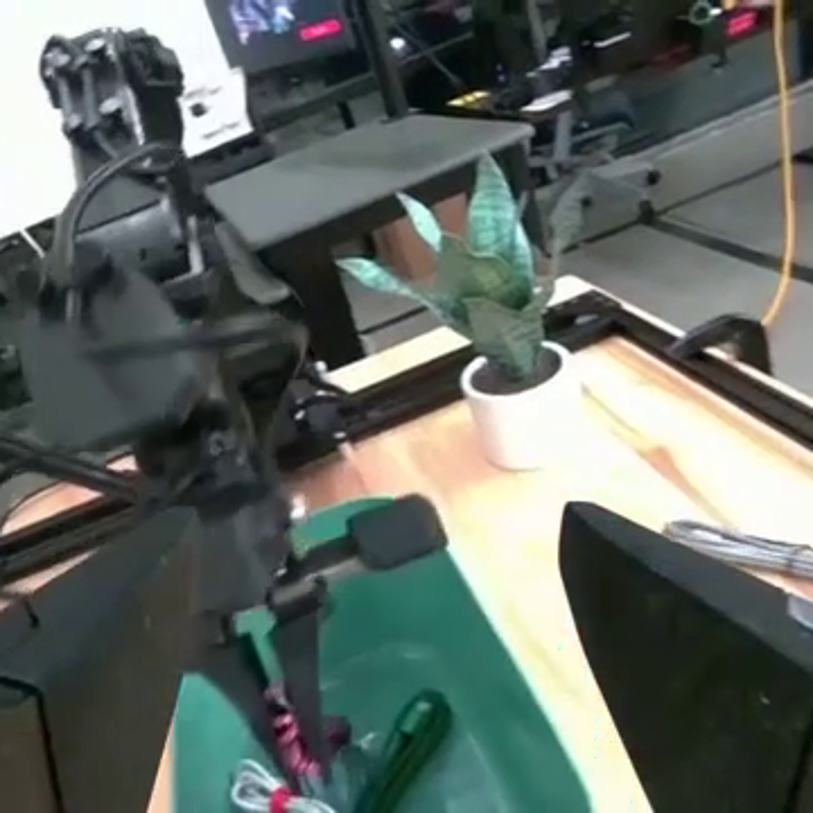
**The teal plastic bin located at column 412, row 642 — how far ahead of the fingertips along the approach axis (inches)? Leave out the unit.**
12.0

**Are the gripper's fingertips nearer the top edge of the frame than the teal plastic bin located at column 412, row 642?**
yes

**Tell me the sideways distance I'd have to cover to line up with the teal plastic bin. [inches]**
right 2.0

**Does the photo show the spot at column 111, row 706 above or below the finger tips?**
below

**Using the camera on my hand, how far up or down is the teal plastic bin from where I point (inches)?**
down 10.3

